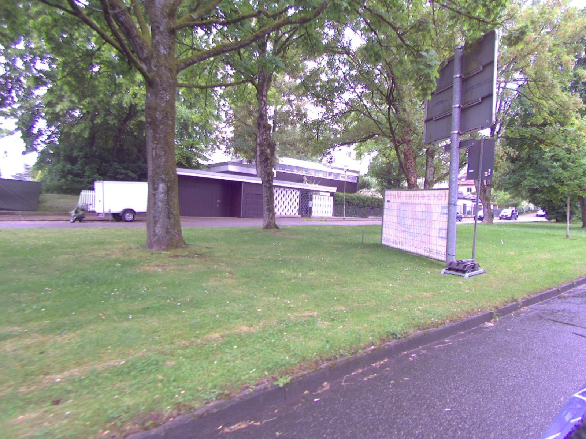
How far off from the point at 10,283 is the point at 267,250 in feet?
17.7

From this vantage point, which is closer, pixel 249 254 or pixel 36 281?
pixel 36 281

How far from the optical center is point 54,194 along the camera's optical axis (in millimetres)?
21023

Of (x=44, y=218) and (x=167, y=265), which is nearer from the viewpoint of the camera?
(x=167, y=265)

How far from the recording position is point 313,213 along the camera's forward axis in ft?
118

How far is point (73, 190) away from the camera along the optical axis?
21.7 metres

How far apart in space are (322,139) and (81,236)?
10.9 metres

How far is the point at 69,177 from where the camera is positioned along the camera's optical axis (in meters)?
21.7

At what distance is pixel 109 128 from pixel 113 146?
7.70ft

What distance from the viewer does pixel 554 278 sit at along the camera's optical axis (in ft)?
25.5

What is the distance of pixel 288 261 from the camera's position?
8.09m

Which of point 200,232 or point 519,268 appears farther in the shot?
point 200,232

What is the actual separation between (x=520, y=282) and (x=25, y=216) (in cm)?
2251

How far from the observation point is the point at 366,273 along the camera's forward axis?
7394 millimetres

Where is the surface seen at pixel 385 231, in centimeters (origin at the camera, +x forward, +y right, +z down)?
(1190, 304, 38)

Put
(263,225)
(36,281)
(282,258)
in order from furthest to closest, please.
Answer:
(263,225) > (282,258) > (36,281)

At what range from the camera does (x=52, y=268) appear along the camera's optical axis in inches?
244

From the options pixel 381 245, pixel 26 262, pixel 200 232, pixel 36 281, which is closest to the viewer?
pixel 36 281

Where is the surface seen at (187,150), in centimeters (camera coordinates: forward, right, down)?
(3505, -1019, -646)

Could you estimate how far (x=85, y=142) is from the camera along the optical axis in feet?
73.6

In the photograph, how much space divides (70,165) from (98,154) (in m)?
2.87

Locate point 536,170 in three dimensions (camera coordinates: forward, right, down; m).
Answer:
(28.24, 18.99, -3.69)

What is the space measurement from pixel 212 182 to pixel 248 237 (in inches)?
754
